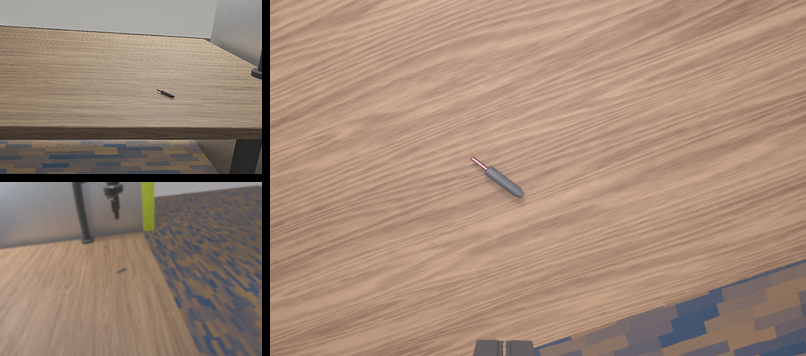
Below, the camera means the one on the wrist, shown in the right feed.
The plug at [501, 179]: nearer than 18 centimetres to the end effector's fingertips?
No

